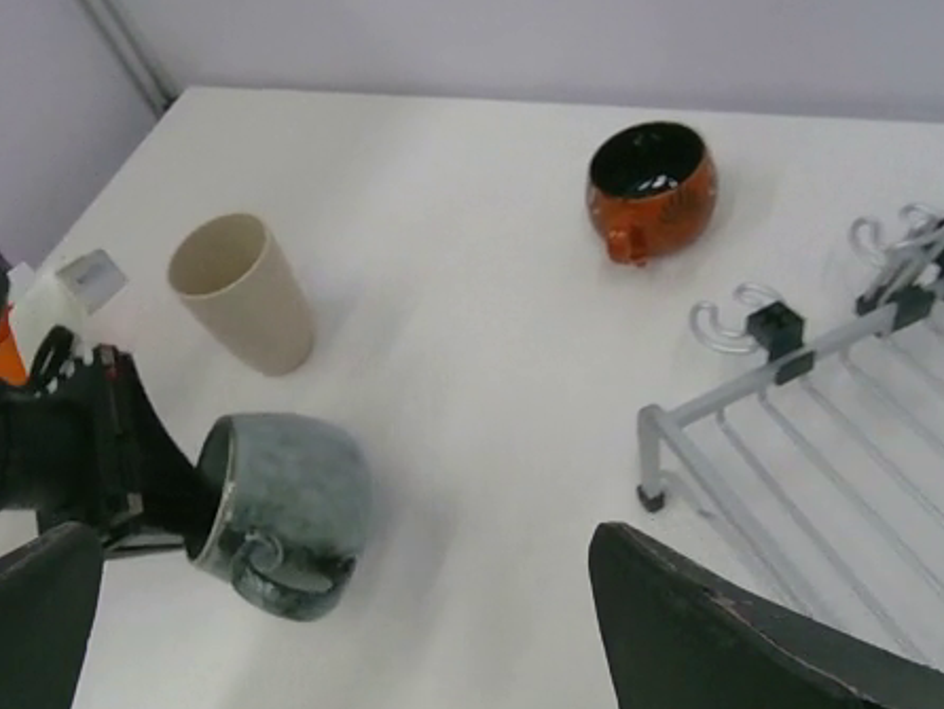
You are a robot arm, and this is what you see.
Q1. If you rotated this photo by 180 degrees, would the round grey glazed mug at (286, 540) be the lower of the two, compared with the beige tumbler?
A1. no

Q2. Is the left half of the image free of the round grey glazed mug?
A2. no

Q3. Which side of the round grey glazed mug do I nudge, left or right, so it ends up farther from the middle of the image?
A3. right

